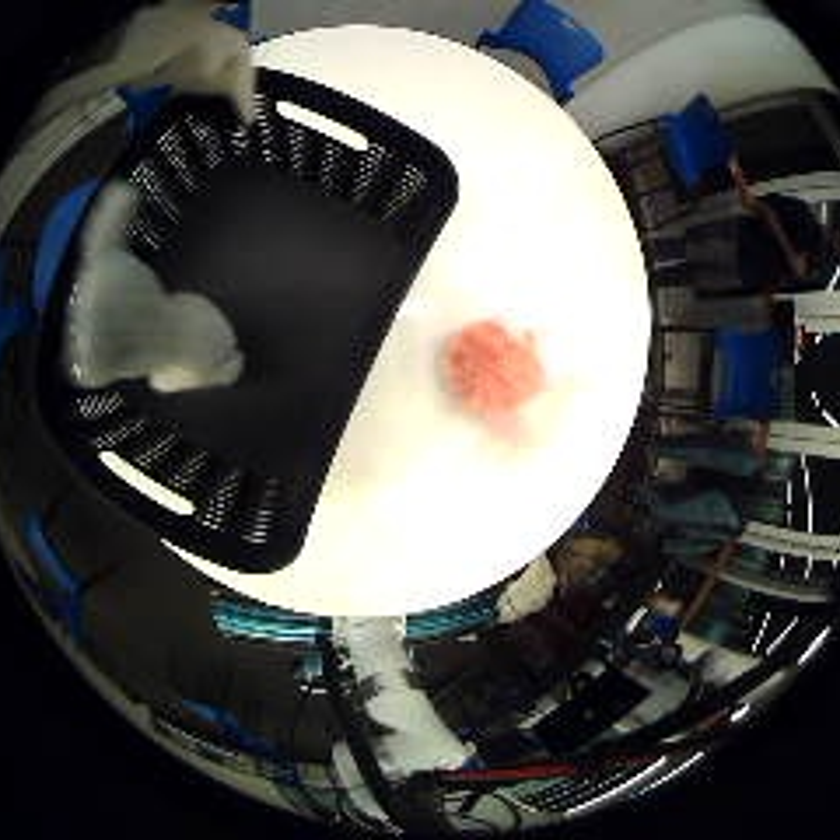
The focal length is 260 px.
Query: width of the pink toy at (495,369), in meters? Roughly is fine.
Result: Around 0.11 meters across.
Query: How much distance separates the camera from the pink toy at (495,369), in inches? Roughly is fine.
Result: Around 10 inches.
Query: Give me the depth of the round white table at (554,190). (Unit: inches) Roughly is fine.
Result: 16 inches or so.
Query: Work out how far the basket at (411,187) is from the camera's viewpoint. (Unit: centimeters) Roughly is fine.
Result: Approximately 22 centimeters.
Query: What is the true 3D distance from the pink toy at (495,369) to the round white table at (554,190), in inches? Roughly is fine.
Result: Approximately 15 inches.
